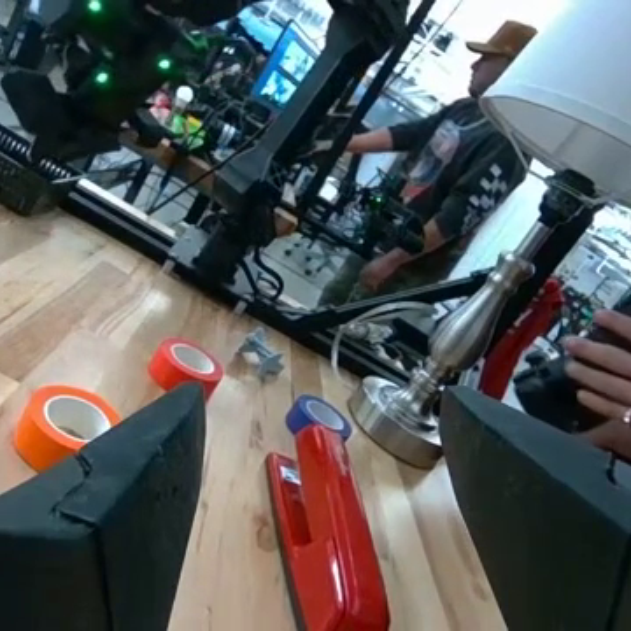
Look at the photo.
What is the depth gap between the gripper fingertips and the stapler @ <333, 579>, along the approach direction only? I'd say 16.9 centimeters.
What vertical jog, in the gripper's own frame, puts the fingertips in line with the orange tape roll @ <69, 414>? Shift 12.6 centimeters down.
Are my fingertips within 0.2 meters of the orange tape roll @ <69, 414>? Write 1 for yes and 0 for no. 0
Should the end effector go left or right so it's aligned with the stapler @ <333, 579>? right
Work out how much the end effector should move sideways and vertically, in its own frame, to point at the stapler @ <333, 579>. The gripper should go 2.5 centimeters right and 20.6 centimeters down.
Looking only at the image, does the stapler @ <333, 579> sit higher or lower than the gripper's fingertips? In the image, the stapler @ <333, 579> appears lower than the gripper's fingertips.
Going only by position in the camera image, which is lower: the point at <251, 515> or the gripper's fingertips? In the camera image, the point at <251, 515> appears lower than the gripper's fingertips.
